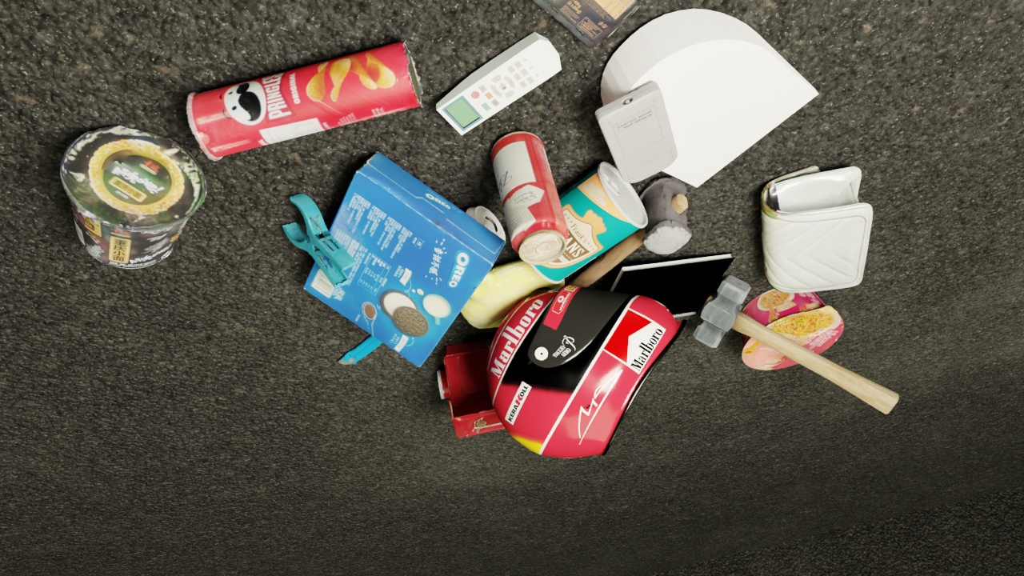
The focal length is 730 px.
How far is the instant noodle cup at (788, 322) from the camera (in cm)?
129.8
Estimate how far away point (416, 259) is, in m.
0.919
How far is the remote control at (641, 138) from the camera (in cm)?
85.6
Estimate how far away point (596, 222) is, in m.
0.926
